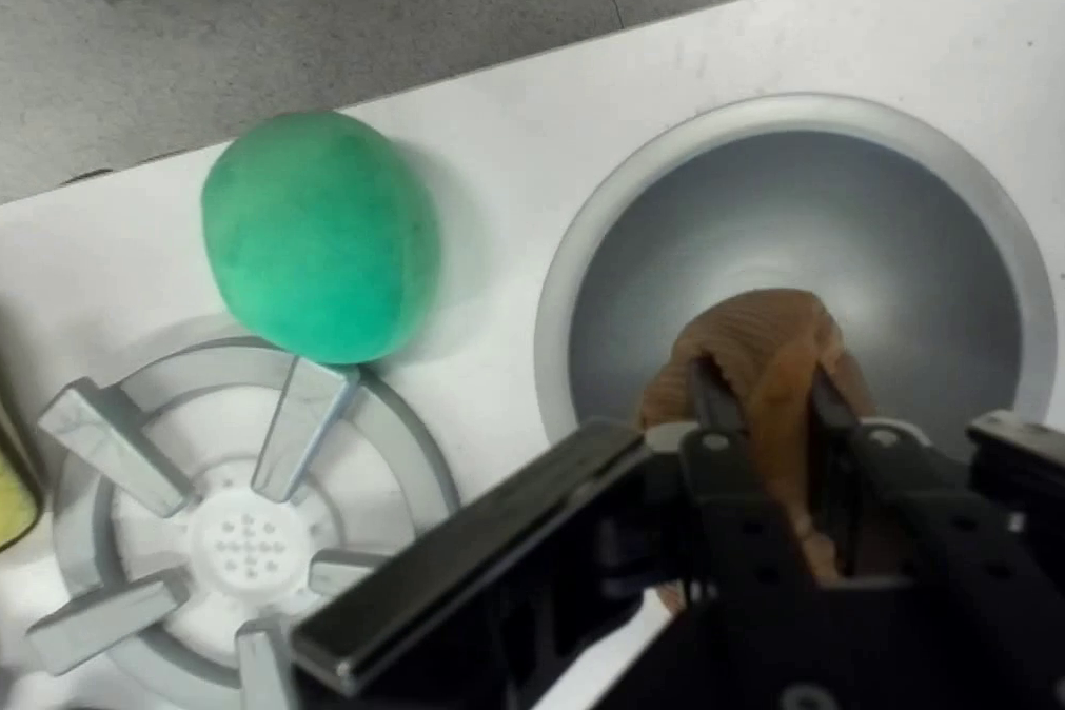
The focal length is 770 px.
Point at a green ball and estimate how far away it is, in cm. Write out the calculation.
Location: (315, 200)
Edges: (320, 113), (320, 361)
Span in the image = 361 − 113 = 248 px
Actual span ≈ 6.4 cm
Depth = focal length × actual span ÷ span in the image = 770 × 6.4 ÷ 248 = 19.9 cm
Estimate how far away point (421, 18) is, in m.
0.66
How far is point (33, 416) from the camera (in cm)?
25.5
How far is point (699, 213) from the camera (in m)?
0.24
